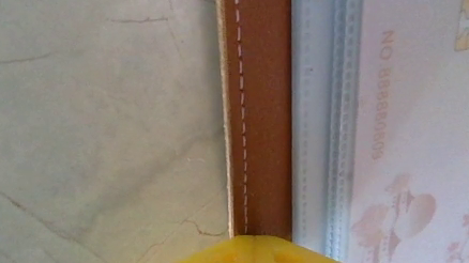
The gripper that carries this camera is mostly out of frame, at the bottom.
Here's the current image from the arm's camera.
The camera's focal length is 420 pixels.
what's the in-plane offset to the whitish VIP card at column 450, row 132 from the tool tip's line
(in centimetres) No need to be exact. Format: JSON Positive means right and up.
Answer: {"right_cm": 4, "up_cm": 3}
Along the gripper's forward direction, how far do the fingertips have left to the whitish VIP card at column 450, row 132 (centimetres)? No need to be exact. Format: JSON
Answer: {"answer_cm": 1}
